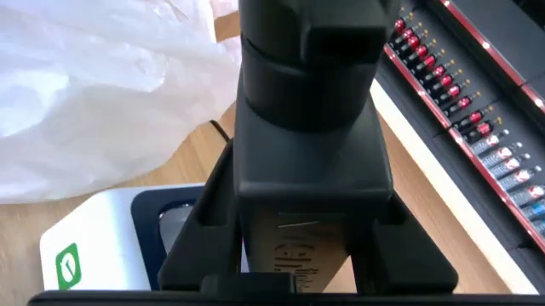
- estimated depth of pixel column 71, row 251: 136 millimeters
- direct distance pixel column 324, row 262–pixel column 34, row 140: 122 millimeters
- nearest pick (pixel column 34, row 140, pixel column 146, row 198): pixel column 34, row 140
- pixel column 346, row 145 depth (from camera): 69 millimeters
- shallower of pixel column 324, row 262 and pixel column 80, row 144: pixel column 324, row 262
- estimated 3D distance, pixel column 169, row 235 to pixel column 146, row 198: 24 millimeters
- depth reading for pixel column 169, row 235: 151 millimeters
